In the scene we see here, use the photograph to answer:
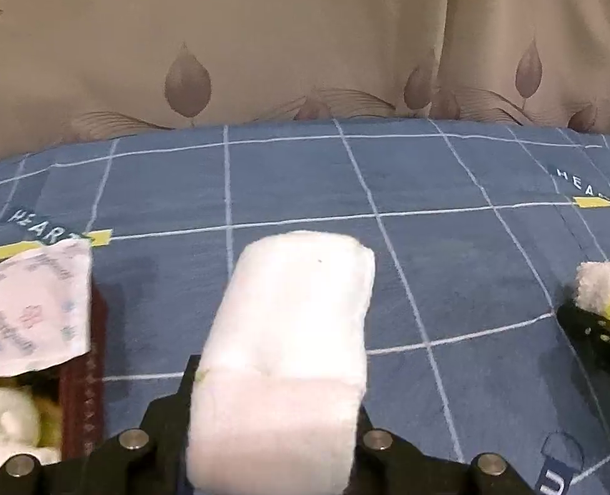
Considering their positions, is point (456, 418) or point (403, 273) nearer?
point (456, 418)

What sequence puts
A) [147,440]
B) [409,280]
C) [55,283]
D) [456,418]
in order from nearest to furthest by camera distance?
[147,440]
[55,283]
[456,418]
[409,280]

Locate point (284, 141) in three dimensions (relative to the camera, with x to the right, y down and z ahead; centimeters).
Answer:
(-2.0, -11.0, 38.9)

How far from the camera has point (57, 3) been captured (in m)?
0.261

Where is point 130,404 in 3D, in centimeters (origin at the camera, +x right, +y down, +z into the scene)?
(-10.0, 9.3, 19.5)

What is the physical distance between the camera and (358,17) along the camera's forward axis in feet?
1.141

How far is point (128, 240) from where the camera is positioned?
0.937ft

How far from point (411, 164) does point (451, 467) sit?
338mm

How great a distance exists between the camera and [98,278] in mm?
258

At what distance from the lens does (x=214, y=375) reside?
87 mm

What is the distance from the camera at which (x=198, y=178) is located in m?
0.342

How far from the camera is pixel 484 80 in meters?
0.423

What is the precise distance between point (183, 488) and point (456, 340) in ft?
0.712

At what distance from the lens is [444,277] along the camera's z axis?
27.8 cm

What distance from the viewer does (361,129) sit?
415 millimetres

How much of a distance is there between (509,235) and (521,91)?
10.75 inches

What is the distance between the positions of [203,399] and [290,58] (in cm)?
37.9

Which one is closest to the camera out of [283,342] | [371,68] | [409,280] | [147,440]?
[147,440]

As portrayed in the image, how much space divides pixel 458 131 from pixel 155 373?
417 millimetres

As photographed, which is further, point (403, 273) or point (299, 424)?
point (403, 273)

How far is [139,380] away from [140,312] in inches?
2.04

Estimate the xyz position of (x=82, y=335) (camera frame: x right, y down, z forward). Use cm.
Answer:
(-11.1, 4.4, 16.6)

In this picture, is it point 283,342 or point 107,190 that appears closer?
point 283,342
